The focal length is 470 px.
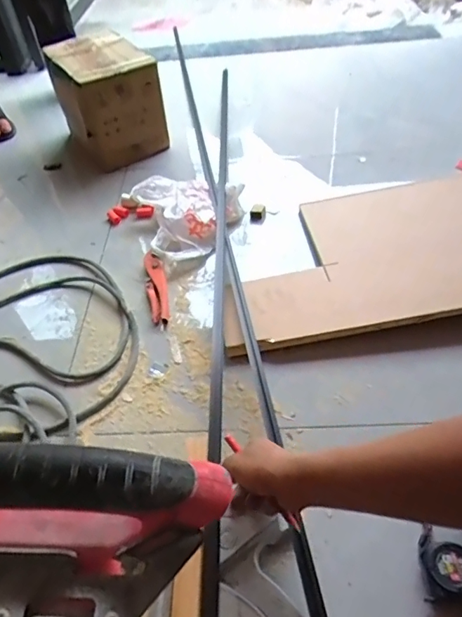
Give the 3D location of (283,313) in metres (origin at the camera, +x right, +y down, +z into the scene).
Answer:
(0.094, 0.008, 0.846)

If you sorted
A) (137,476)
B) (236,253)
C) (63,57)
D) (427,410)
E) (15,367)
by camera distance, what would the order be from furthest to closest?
1. (63,57)
2. (236,253)
3. (15,367)
4. (427,410)
5. (137,476)

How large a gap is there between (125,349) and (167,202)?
1.297 ft

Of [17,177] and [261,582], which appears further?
[17,177]

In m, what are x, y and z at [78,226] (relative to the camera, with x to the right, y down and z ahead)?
(-0.353, -0.190, 1.094)

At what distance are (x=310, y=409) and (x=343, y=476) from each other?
328 mm

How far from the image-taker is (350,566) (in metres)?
0.59

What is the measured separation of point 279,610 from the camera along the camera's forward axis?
521mm

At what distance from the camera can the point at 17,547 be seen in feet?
0.98

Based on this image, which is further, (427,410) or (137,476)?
(427,410)

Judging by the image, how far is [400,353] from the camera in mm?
787

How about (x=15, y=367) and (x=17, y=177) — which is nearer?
(x=15, y=367)

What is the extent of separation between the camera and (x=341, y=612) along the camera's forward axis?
22.30 inches

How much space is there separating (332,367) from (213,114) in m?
1.28

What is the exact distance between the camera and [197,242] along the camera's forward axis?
1004 millimetres

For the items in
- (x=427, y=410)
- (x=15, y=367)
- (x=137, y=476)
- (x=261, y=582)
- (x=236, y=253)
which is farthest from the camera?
(x=236, y=253)

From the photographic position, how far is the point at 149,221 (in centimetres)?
109.0

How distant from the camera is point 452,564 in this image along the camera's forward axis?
1.796 feet

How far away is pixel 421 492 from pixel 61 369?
25.02 inches

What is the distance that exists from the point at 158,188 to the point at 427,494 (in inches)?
35.76

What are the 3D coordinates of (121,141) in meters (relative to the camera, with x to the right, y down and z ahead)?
(-0.280, -0.426, 1.201)

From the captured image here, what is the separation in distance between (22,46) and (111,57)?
67.4 centimetres

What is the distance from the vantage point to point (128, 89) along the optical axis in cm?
114.2
